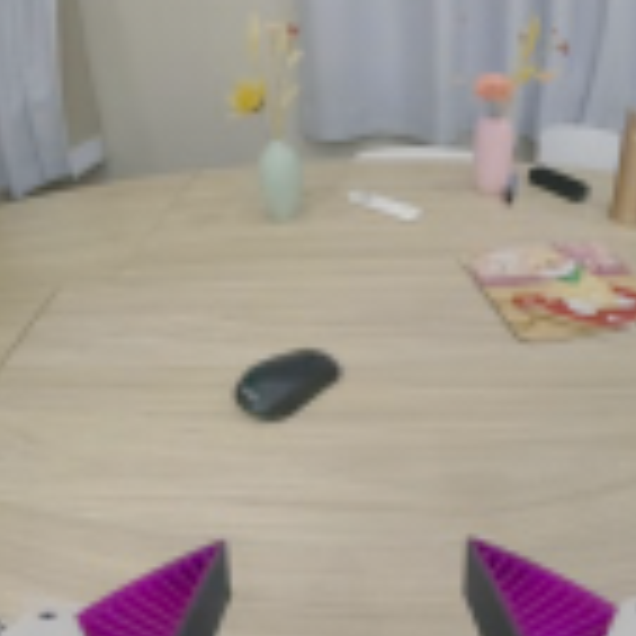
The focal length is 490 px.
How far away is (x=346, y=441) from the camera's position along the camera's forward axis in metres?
0.425

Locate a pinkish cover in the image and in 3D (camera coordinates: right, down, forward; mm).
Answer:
(560,289), at (315, -42, 592)

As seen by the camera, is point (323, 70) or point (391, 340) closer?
point (391, 340)

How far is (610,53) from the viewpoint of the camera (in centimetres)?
110.1

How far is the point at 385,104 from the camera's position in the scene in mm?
1331

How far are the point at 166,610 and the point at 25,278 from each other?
823mm

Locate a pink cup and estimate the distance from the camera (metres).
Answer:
(498, 149), 0.793 metres

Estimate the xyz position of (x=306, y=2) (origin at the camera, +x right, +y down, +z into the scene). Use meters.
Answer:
(-0.044, -0.848, 1.119)

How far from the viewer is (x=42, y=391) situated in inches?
20.09

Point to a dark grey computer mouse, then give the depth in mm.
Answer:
[284, 379], 454 mm

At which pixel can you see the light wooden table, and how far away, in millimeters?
(59,385), 518 millimeters

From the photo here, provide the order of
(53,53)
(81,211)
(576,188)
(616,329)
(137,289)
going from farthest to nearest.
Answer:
(53,53), (81,211), (576,188), (137,289), (616,329)

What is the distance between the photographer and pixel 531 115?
1.270 m

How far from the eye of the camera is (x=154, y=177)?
3.594 feet

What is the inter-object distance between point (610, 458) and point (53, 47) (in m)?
1.532

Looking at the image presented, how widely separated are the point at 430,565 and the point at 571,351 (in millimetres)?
305

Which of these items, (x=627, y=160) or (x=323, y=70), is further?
(x=323, y=70)

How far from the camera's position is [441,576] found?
0.312m

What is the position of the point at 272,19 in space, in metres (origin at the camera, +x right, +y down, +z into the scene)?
(-0.141, -0.861, 1.222)

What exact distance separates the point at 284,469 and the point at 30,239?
2.700 ft

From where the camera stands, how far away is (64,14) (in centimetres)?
107.7
